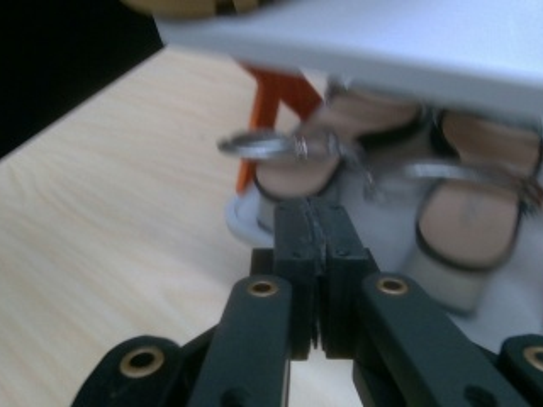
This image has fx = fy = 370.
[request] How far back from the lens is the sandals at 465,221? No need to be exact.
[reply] 20 cm
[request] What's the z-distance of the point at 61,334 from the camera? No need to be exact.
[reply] 26 cm
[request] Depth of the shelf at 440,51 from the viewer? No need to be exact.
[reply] 12 cm
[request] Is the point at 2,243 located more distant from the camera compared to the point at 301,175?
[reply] yes
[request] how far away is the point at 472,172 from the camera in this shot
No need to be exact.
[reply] 20 cm
